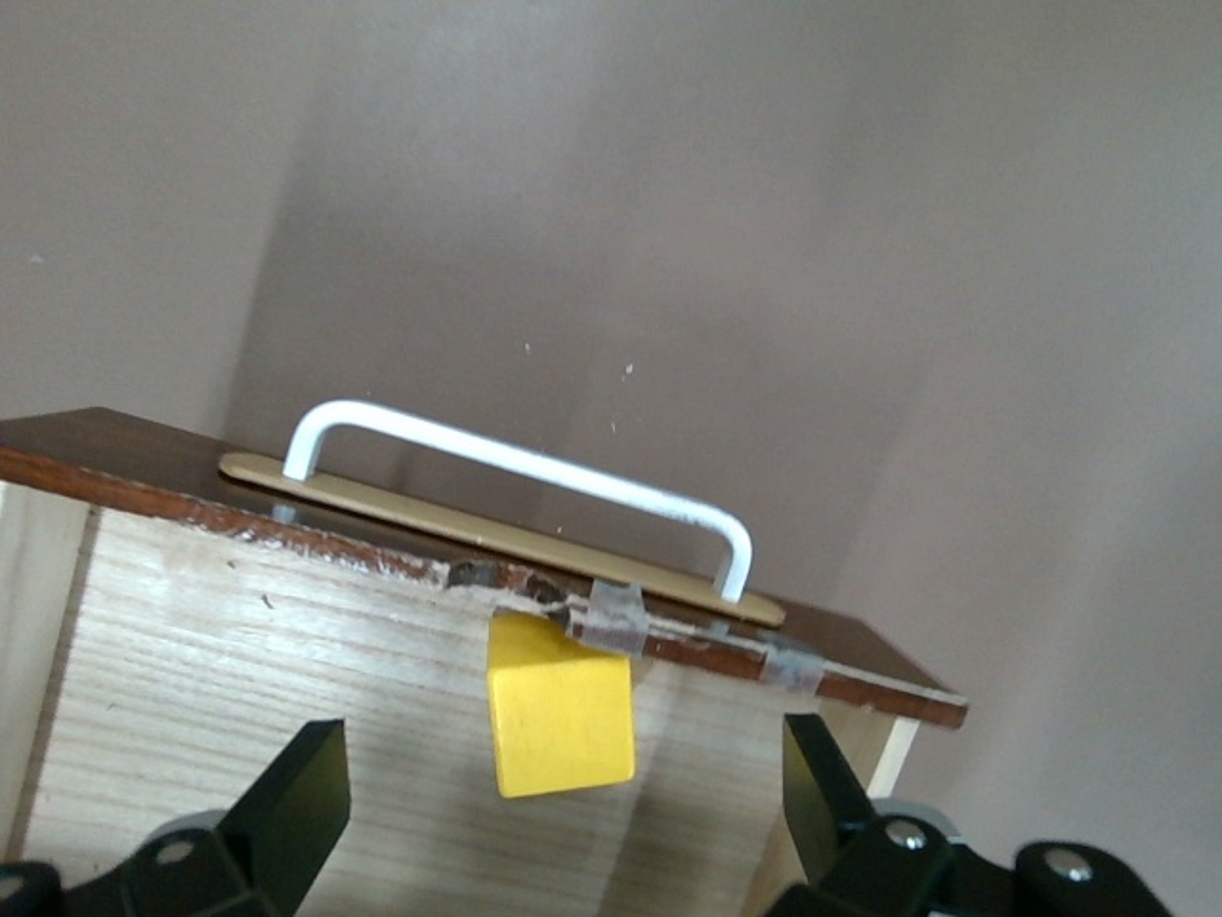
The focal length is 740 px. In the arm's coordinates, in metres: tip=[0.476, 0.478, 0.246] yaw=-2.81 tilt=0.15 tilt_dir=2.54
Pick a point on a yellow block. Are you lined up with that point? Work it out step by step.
Yellow block: pixel (558, 692)
Spot straight below the gripper: (558, 590)
Error right in the image ≈ -0.001 m
Error up in the image ≈ -0.039 m
Image right, in the arm's axes = (cos(yaw), sin(yaw)) = (cos(-2.81), sin(-2.81)) = (-0.946, -0.326)
Image up, in the arm's axes = (-sin(yaw), cos(yaw)) = (0.326, -0.946)
Move = error right × image right + error up × image up = -0.001 × (-0.946, -0.326) + (-0.039) × (0.326, -0.946) = (-0.012, 0.037) m
Target = tip + move = (0.476, 0.478) + (-0.012, 0.037) = (0.464, 0.515) m
Length of the move = √((-0.012)² + 0.037²) = 0.039 m
Lined up (within 0.02 m)? 0.039 ≥ 0.02, so no
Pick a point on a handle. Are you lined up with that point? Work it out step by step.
Handle: pixel (401, 425)
Spot straight below the gripper: (558, 590)
Error right in the image ≈ -0.050 m
Error up in the image ≈ 0.051 m
Image right, in the arm's axes = (cos(yaw), sin(yaw)) = (cos(-2.81), sin(-2.81)) = (-0.946, -0.326)
Image up, in the arm's axes = (-sin(yaw), cos(yaw)) = (0.326, -0.946)
Move = error right × image right + error up × image up = -0.050 × (-0.946, -0.326) + 0.051 × (0.326, -0.946) = (0.064, -0.032) m
Target = tip + move = (0.476, 0.478) + (0.064, -0.032) = (0.540, 0.446) m
Length of the move = √(0.064² + (-0.032)²) = 0.072 m
Lined up (within 0.02 m)? 0.072 ≥ 0.02, so no
